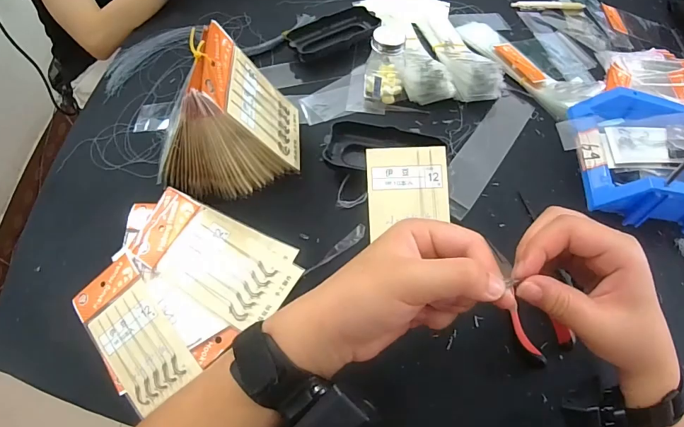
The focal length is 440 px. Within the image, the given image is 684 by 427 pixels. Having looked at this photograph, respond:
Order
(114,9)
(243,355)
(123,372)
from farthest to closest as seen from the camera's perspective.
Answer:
(114,9), (123,372), (243,355)

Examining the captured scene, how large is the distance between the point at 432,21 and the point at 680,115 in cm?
31.5

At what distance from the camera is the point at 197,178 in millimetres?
368

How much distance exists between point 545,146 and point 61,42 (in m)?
0.84

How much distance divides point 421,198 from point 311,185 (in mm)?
100

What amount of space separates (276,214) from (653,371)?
325 millimetres

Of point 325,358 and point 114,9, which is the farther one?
point 114,9

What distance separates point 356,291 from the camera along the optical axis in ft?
0.77

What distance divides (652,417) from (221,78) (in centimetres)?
38.9

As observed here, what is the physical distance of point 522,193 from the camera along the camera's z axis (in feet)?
1.28

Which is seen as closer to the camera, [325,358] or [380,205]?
[325,358]

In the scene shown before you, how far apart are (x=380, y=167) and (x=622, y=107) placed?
264 mm

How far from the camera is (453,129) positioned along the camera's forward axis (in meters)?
0.43

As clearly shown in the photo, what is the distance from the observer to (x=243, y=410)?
243mm

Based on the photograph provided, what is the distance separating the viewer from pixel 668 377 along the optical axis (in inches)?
8.29

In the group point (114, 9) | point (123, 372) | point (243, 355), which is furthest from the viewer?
point (114, 9)

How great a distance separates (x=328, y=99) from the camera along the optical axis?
446 millimetres

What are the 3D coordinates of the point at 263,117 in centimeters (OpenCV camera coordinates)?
(-6.5, -8.0, 35.3)

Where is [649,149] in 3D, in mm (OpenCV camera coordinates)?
(302, -70, 350)

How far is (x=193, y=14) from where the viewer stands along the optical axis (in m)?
0.53

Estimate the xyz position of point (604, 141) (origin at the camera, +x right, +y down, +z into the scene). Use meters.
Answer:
(0.258, -0.077, 0.372)

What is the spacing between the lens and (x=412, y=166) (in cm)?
37.2
